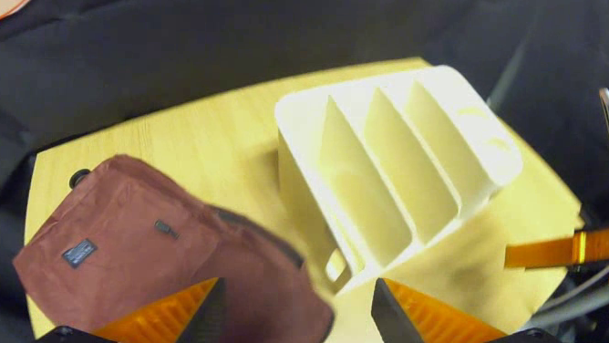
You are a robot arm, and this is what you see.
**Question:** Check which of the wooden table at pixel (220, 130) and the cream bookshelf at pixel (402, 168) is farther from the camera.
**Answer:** The wooden table

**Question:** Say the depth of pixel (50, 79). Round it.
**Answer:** 0.35 metres

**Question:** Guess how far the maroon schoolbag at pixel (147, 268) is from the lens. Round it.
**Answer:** 0.32 metres

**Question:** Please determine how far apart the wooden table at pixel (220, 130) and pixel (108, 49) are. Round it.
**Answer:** 0.30 metres

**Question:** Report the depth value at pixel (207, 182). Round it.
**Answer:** 0.50 metres

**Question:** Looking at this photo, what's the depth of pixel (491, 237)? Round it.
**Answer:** 0.45 metres

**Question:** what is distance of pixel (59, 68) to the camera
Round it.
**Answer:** 0.34 metres

